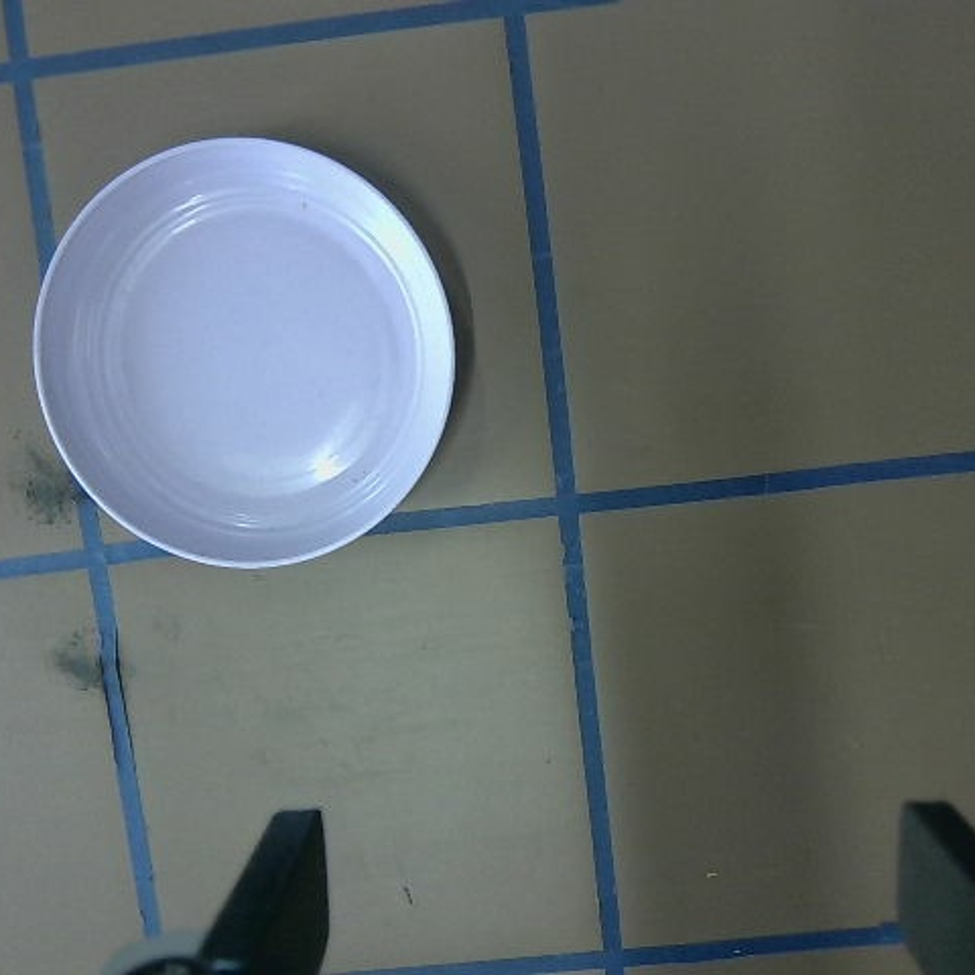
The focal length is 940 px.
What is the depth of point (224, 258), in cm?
45.7
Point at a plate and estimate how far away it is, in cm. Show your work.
Location: (244, 336)
Opposite edges: (242, 139), (242, 565)
Span in pixels = 565 - 139 = 426 px
Actual span ≈ 20.0 cm
Depth = focal length · actual span / span in pixels = 940 · 20.0 / 426 = 44.1 cm
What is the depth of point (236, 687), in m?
0.482
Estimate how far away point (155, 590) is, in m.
0.479
